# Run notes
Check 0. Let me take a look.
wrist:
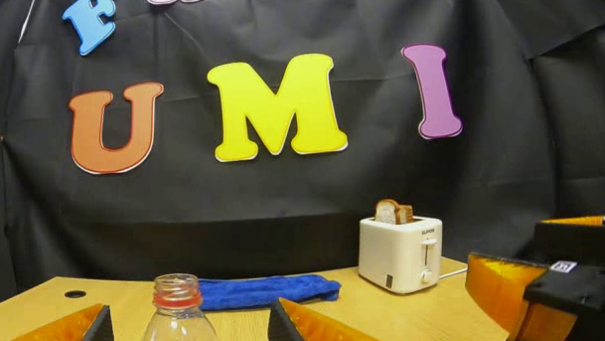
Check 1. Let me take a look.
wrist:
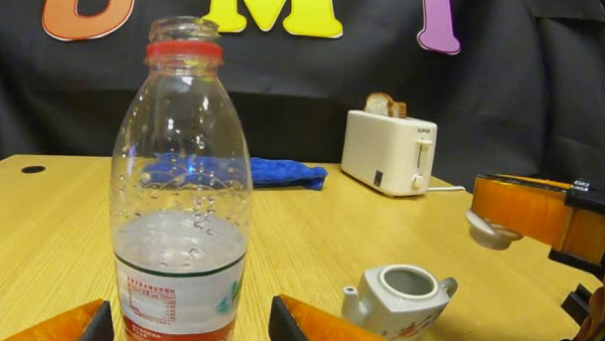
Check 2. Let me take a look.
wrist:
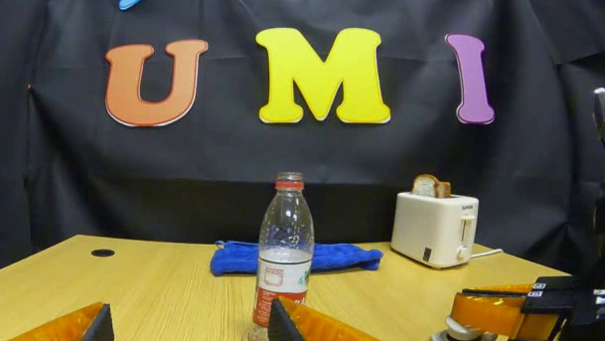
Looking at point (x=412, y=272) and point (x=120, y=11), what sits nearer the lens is point (x=412, y=272).
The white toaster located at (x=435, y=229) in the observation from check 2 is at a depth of 0.584 meters.
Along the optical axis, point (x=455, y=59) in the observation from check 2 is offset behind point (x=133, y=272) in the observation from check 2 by 0.373 meters.
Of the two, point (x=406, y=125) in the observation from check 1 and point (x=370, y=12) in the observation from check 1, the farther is point (x=370, y=12) in the observation from check 1.
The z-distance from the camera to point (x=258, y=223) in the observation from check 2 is 0.739 meters.
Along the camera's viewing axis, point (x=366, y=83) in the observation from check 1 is 0.727 meters out.
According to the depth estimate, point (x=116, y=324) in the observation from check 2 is 0.288 meters from the camera.
